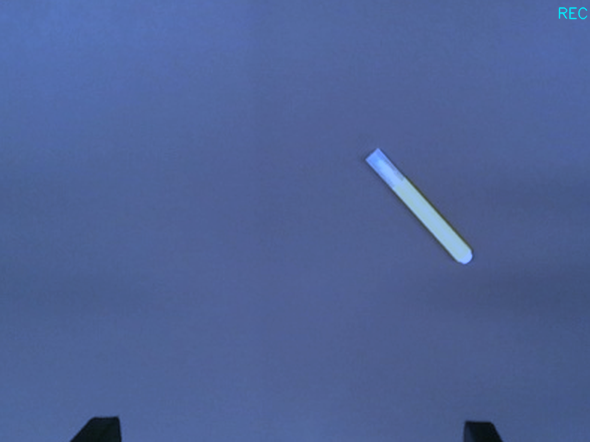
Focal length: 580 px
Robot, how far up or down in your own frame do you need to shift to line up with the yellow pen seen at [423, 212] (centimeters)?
up 2.8
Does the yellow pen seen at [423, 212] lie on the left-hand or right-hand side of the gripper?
right
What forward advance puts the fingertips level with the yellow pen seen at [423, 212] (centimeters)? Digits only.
35.7
